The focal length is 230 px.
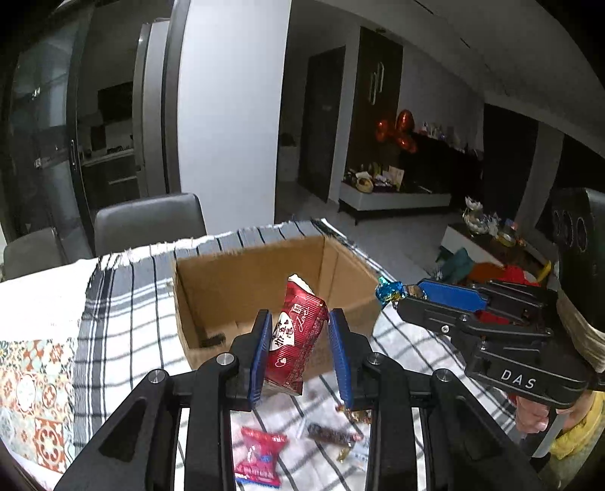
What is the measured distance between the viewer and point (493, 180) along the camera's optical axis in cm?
288.8

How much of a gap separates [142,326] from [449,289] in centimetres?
46.0

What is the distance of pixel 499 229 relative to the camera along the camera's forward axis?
1.755 m

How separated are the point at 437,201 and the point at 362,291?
11.020ft

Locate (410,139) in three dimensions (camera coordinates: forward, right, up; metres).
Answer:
(2.253, 1.293, 1.384)

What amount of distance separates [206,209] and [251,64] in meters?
0.924

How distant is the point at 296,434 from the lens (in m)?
0.237

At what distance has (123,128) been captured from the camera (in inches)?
87.08

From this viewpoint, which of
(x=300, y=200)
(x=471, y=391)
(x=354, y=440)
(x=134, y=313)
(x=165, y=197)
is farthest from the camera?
(x=300, y=200)

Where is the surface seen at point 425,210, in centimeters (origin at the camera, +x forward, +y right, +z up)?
(310.3, 188.6, 69.9)

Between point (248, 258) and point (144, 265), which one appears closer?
point (248, 258)

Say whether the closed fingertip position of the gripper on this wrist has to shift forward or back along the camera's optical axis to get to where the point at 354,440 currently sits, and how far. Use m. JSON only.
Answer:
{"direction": "forward", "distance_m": 0.088}

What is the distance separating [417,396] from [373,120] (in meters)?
2.773

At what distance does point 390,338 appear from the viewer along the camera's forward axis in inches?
15.07

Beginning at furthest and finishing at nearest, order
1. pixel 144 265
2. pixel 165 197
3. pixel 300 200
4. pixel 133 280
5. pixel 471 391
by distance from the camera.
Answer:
pixel 300 200
pixel 165 197
pixel 144 265
pixel 133 280
pixel 471 391

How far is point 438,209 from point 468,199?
169.4 centimetres

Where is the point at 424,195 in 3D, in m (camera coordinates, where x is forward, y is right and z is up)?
(2.718, 1.655, 0.820)

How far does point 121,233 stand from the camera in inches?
21.38

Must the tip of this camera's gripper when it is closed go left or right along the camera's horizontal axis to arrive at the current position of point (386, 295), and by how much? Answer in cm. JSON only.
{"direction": "right", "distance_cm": 5.7}

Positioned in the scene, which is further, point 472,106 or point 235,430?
point 472,106

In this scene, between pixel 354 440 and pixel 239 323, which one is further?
pixel 239 323

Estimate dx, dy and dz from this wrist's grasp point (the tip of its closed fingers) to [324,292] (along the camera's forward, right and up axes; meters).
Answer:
(0.270, 0.044, -0.026)

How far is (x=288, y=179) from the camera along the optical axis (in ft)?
11.665

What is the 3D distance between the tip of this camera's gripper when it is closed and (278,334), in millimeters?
23

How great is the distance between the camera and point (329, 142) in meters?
2.653

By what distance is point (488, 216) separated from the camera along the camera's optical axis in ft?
6.478

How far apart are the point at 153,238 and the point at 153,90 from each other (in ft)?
3.408
